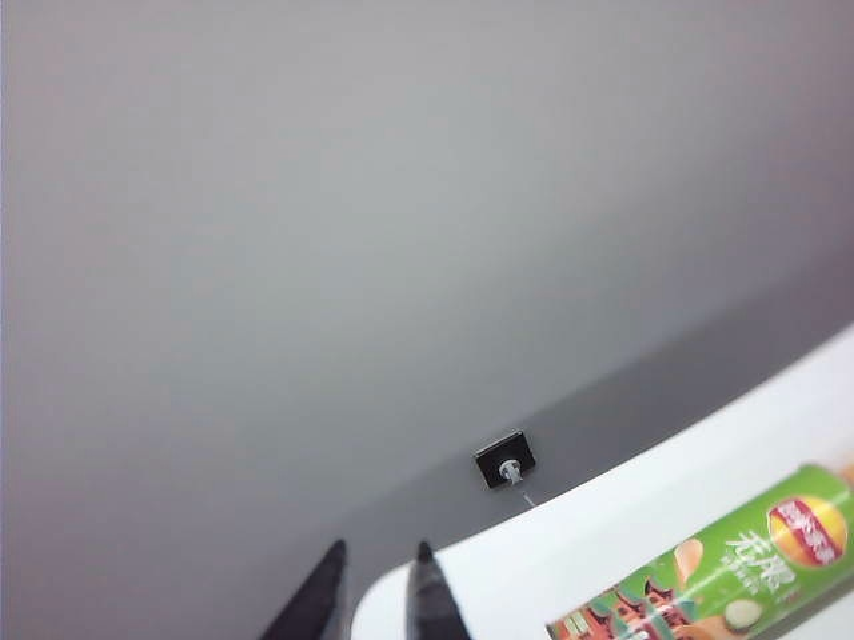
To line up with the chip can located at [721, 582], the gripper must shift right.
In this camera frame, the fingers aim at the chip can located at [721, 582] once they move down.
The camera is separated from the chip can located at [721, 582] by 0.359 meters.
